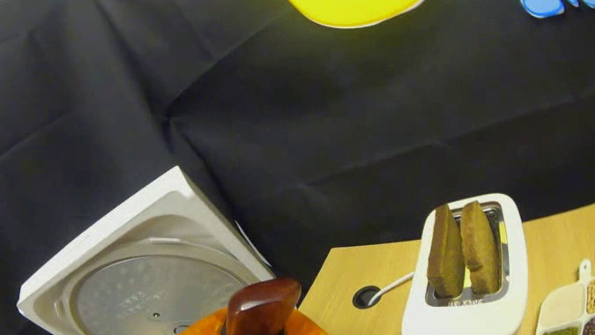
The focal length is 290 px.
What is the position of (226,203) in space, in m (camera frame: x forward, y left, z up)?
(0.712, 0.180, -0.104)

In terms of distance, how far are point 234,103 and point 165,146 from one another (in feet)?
0.743

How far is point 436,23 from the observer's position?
0.373m

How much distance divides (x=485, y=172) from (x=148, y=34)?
2.566ft

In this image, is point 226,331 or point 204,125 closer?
point 226,331

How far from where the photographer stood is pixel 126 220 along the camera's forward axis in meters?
0.174

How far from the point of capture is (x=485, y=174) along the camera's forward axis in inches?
18.12

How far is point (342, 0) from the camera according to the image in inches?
15.99

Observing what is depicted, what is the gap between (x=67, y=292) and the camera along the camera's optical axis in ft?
0.552

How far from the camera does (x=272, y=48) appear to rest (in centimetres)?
48.8

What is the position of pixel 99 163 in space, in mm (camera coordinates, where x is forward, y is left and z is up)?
(664, 555, 22)

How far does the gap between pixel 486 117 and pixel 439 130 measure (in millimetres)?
99

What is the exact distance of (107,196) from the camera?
2.303 feet

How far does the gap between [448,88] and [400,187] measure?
239 millimetres

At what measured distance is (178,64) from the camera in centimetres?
55.9

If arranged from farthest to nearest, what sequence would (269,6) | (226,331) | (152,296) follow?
(269,6)
(152,296)
(226,331)

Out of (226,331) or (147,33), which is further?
(147,33)

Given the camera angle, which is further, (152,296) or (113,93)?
(113,93)

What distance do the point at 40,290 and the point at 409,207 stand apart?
619 millimetres

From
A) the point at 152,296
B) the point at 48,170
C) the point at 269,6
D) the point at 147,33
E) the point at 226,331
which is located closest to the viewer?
the point at 226,331

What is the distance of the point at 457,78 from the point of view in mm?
408

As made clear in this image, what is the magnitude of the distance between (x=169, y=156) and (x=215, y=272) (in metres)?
0.513

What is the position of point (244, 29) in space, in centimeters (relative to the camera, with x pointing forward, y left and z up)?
(47.9, 8.8, 30.1)
